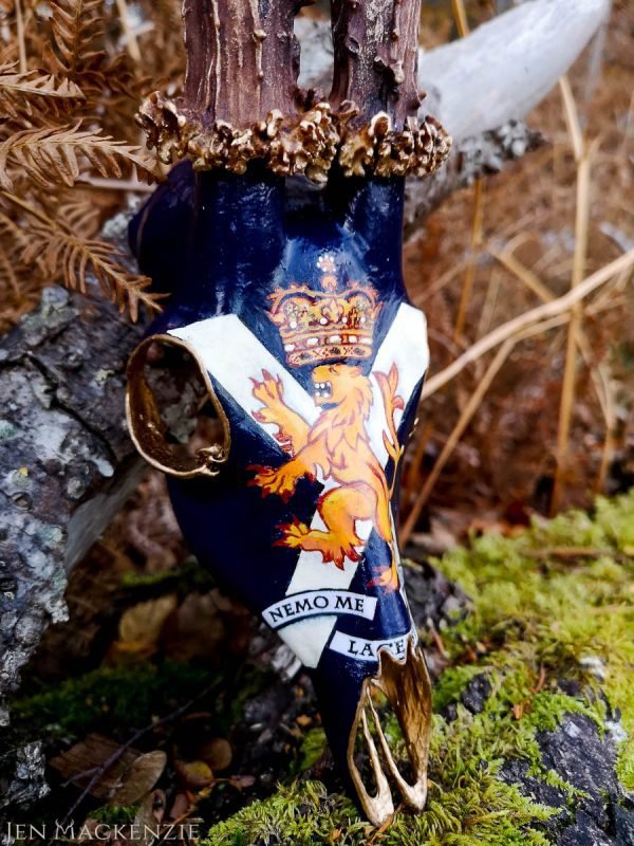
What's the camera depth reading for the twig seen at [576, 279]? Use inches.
16.2
